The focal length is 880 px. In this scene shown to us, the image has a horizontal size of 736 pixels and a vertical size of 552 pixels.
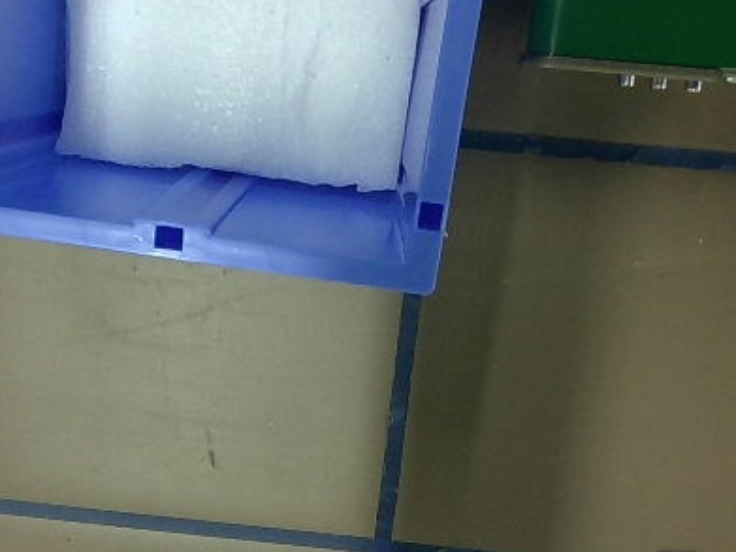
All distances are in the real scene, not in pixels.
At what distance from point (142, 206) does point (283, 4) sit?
12.8 cm

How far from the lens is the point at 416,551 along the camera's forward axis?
0.530 metres

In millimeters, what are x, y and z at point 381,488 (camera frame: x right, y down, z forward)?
(7, 125, 518)

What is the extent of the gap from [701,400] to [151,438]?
313mm

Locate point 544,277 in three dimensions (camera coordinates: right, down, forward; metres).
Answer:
(0.095, 0.001, 0.482)

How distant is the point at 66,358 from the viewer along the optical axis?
1.632 feet

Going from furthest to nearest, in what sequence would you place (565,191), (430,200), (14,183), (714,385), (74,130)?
(714,385)
(565,191)
(74,130)
(14,183)
(430,200)

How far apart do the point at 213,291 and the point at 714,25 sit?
28.0 centimetres

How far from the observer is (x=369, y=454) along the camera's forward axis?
1.680 ft

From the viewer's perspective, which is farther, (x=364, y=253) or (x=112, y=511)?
(x=112, y=511)

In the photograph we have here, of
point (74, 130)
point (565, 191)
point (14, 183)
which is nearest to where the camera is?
point (14, 183)

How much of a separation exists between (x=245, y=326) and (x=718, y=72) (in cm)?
27.0

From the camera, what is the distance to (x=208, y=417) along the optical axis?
50.7 cm

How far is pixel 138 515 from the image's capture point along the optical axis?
1.724 feet

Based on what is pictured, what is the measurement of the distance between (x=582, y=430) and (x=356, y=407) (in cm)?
12.9

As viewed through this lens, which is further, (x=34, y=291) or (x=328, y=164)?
(x=34, y=291)

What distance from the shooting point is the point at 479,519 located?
523mm

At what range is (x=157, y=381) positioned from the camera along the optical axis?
19.71 inches

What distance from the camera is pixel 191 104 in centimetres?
42.6

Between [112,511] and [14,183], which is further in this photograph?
[112,511]

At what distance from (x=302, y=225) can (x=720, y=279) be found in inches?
9.63

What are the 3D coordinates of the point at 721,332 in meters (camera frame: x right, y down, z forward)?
(0.193, 0.031, 0.491)

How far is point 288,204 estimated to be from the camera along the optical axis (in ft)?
1.322
